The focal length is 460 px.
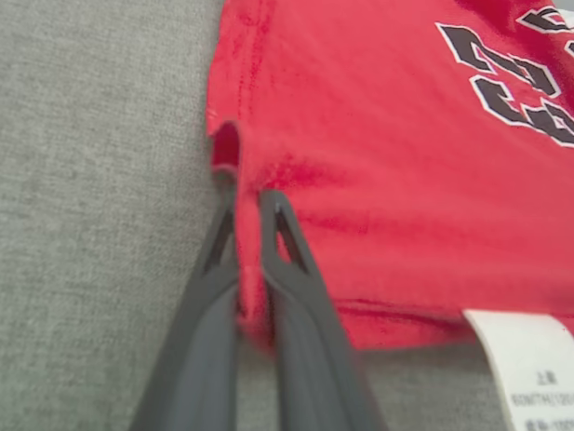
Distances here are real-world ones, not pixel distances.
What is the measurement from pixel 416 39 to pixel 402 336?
17.6cm

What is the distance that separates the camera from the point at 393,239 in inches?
5.73

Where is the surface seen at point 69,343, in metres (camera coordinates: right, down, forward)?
(-0.050, 0.029, 0.105)

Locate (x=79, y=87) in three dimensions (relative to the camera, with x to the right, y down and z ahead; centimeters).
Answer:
(-6.8, -4.1, 14.2)

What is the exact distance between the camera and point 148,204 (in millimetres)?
130

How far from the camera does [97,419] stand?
0.101 metres

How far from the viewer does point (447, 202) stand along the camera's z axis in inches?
6.48

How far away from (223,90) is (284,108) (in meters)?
0.023

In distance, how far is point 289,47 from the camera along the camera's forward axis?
186 millimetres

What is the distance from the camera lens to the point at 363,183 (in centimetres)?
15.6

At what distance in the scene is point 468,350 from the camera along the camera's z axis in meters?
0.150

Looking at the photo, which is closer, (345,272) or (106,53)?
(345,272)

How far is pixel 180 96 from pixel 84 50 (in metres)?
0.037

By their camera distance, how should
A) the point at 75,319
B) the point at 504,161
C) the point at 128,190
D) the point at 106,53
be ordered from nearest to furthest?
the point at 75,319 < the point at 128,190 < the point at 106,53 < the point at 504,161

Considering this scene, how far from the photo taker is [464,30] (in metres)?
0.282

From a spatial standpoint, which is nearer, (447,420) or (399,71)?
(447,420)

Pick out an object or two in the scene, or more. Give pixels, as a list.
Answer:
- care label [541,386]

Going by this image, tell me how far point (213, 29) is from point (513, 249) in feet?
0.470
